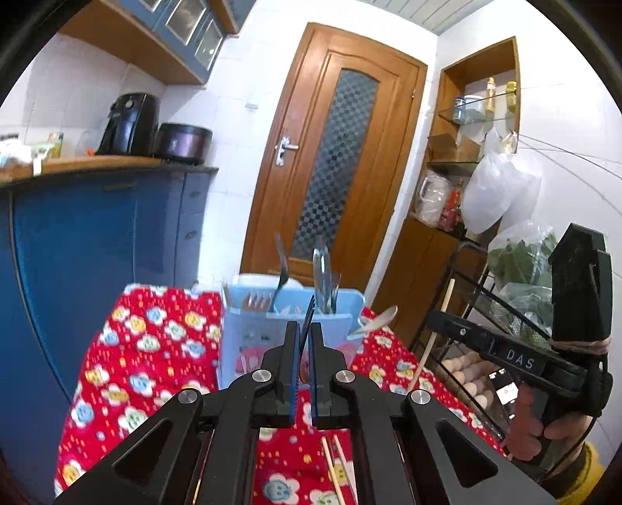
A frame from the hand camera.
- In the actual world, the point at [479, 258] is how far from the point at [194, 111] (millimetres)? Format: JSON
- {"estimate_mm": 1691}
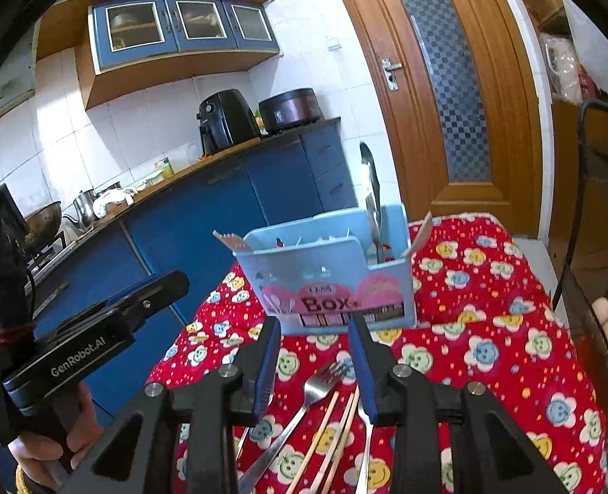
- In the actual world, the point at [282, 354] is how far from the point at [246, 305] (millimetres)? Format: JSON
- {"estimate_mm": 157}
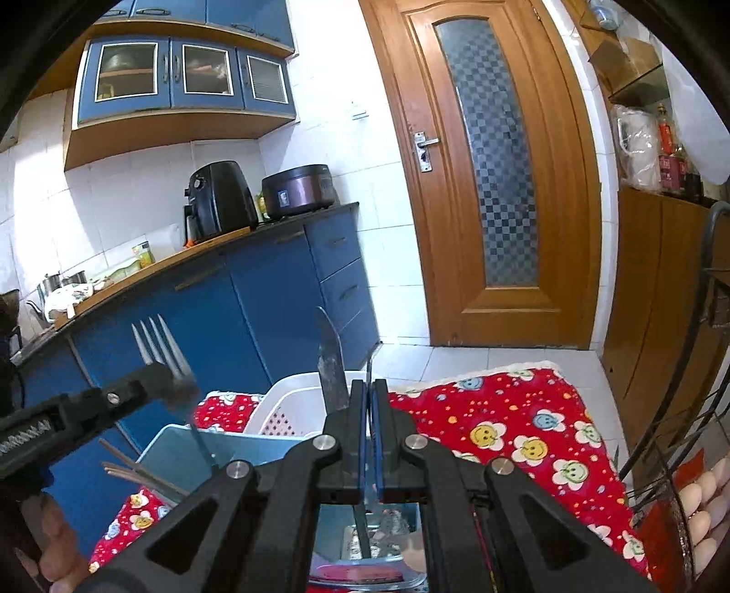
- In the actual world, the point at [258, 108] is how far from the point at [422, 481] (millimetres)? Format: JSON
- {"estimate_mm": 1376}
